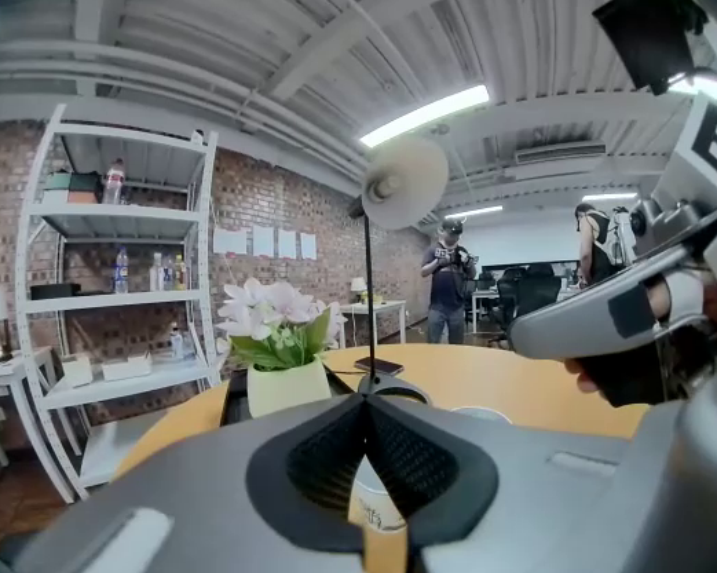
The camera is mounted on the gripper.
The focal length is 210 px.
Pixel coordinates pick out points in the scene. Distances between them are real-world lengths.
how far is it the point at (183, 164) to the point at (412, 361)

1.65 m

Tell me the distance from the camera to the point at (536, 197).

3.53 m

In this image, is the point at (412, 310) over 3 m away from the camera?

yes

